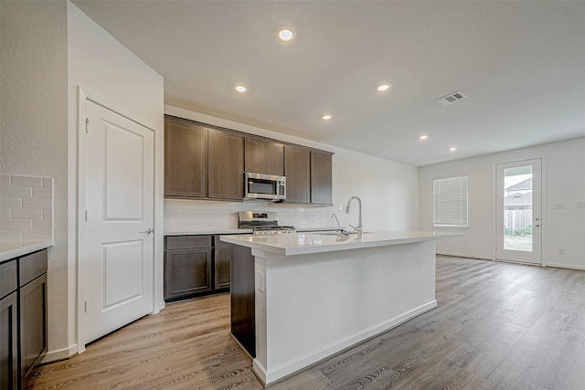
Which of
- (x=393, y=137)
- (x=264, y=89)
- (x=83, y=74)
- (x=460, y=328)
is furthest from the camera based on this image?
(x=393, y=137)

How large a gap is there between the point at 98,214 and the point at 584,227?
7675mm

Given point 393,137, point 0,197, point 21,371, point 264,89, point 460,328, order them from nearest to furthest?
point 21,371 → point 0,197 → point 460,328 → point 264,89 → point 393,137

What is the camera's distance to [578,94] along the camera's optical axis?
304cm

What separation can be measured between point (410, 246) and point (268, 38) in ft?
7.89

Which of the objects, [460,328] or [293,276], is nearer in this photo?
[293,276]

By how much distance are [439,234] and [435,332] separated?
91 cm

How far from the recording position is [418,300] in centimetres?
266

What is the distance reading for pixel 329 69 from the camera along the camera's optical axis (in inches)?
102

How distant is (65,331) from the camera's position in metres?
1.82

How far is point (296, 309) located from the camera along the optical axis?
1712mm

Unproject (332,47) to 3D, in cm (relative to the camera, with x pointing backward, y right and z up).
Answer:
(-225, 36, 134)

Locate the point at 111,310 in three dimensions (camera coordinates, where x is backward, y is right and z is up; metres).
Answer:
(-2.19, -1.59, -1.02)

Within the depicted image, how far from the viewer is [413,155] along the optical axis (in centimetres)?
631

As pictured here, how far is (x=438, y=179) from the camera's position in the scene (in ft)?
23.4

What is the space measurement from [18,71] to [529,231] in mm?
8093

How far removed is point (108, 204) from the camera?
2186 mm

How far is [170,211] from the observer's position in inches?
136

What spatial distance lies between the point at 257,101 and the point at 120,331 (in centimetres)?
292

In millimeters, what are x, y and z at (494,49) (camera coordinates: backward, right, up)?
(-2238, 1825, 1310)

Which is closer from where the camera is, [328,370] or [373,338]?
[328,370]

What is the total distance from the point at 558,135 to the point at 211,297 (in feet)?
21.8
